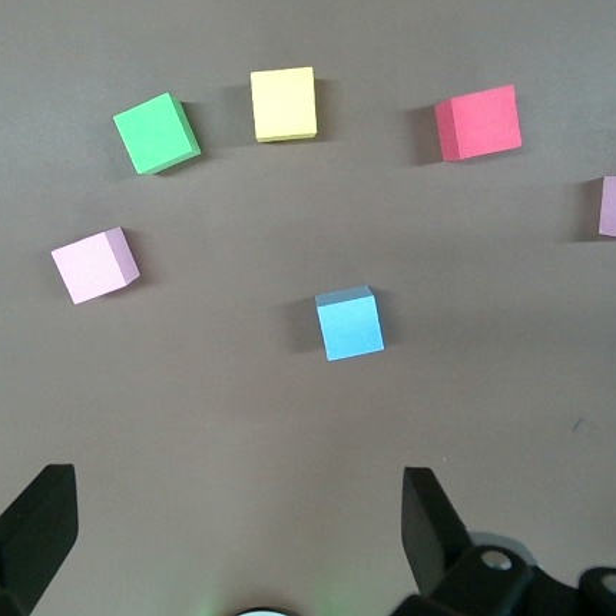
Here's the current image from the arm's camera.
- Looking at this photo, which side of the light blue block at (350, 325) holds the pink block at (95, 265), left or right?
= left
- Shifting my gaze from the light blue block at (350, 325) to the pink block at (95, 265) in this shot, do my eyes move right or left?
= left
